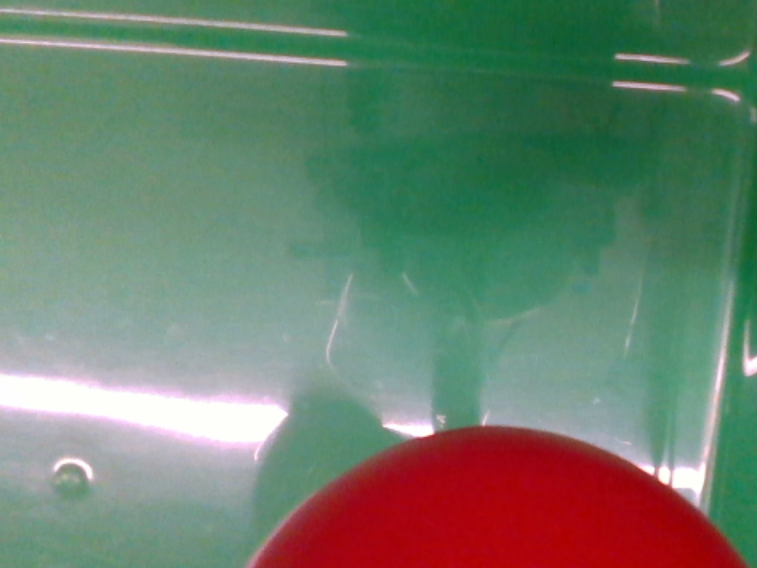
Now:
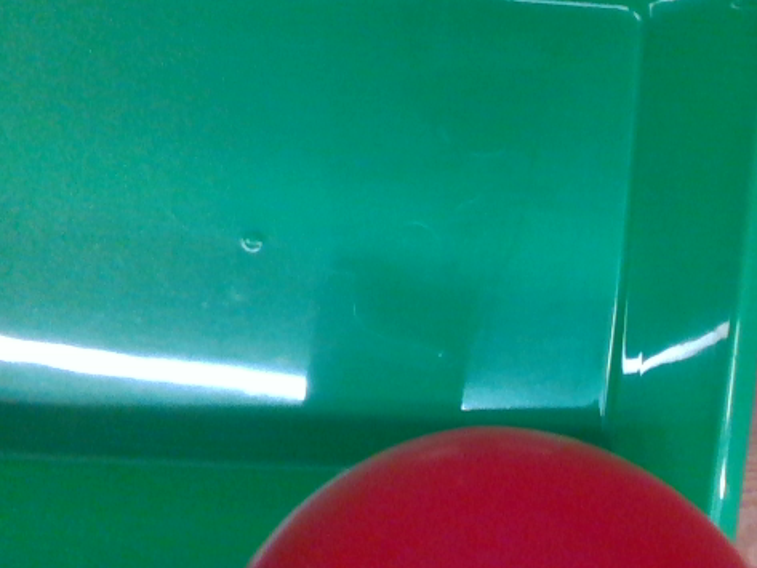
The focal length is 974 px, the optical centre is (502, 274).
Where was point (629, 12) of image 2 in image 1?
[733, 99]
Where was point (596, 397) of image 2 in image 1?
out of view
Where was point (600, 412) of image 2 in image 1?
out of view
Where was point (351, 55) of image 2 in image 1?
[234, 172]
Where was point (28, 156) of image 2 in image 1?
out of view
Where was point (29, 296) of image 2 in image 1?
out of view
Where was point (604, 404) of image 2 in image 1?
out of view
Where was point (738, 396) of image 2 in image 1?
out of view
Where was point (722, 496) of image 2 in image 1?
out of view
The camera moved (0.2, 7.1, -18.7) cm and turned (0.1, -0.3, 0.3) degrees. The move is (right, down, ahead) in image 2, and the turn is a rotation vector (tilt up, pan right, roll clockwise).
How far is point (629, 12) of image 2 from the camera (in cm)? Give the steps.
In image 1: (733, 99)
Lens distortion: small
Corrected for the turn = (733, 99) rotated by (-0.1, 0.3, -0.3) degrees = (737, 99)
Parallax in x = 737 − 629 = 108 px
Pixels from centre = 737 − 502 = 235 px
Depth = (focal length × move right − pixels from centre × move ahead) / parallax = (974 × 0.2 − 235 × (-18.7)) / 108 = (194.8 − (-4394.5)) / 108 = 4589.3 / 108 = 42.5 cm
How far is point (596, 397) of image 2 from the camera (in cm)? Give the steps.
In image 1: out of view, so can't triangulate
Estimated depth ≈ 47.7 cm
